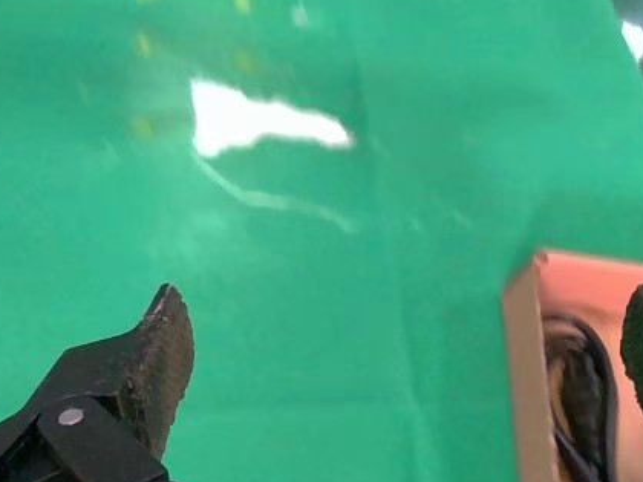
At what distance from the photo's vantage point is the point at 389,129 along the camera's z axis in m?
0.45

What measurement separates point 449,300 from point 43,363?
21.7cm

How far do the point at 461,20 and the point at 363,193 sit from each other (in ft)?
0.66

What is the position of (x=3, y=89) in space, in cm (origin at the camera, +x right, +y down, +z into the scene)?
(-18.1, -8.6, 39.4)

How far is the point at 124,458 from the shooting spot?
9.1cm

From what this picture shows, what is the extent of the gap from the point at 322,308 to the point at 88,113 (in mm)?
178

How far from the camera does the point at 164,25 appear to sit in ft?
1.47

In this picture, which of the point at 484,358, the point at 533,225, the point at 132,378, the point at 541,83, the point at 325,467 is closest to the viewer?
the point at 132,378

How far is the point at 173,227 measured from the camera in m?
0.37

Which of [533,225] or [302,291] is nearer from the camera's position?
[302,291]

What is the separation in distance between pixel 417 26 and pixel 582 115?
0.469ft

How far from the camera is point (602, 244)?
17.24 inches

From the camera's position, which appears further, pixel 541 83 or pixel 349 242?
pixel 541 83

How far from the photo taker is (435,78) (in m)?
0.48

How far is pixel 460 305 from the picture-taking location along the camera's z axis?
0.39 meters

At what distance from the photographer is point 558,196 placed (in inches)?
17.75

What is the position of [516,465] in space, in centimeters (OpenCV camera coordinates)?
(10.3, 11.9, 34.3)
